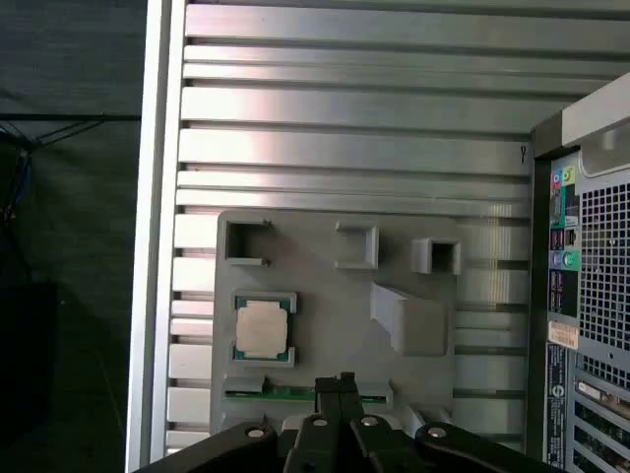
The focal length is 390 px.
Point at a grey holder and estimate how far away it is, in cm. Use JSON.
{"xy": [414, 320], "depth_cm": 20.8}
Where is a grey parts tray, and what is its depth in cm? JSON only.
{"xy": [368, 315], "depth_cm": 34.4}
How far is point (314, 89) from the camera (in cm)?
35.7
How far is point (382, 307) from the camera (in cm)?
30.2
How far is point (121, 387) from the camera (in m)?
1.172
